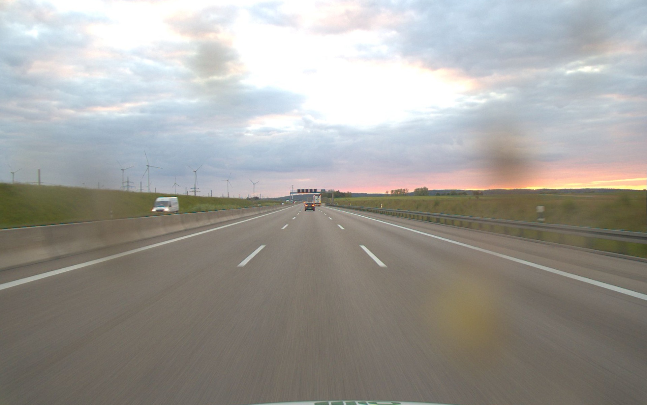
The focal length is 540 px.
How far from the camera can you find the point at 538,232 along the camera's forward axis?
23504 mm

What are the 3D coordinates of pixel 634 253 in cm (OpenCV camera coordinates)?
(910, 154, 1617)

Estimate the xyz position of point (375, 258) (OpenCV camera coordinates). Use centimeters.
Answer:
(129, 155, 1507)

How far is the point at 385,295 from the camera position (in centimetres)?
900

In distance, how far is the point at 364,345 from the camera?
5.92 meters

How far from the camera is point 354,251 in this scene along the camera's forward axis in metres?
17.1

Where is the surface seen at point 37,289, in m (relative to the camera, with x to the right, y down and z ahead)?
(-4.90, 1.45, 9.16)

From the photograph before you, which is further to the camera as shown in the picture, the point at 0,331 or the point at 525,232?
the point at 525,232

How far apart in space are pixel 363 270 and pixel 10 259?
770 cm

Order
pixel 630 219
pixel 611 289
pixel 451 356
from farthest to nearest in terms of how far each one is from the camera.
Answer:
pixel 630 219 > pixel 611 289 > pixel 451 356

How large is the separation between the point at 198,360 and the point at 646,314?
20.4ft

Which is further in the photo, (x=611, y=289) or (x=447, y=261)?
(x=447, y=261)

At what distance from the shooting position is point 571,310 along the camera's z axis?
25.8ft

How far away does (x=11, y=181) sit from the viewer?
61.2 m

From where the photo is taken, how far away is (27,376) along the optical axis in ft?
15.5

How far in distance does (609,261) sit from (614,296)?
6.09 meters

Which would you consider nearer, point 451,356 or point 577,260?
point 451,356

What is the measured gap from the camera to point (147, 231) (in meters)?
21.5

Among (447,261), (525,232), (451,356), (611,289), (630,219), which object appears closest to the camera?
(451,356)

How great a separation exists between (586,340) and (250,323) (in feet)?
13.1

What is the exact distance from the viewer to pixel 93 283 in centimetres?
988

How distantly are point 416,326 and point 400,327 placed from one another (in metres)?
0.20

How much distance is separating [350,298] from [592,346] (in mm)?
3775
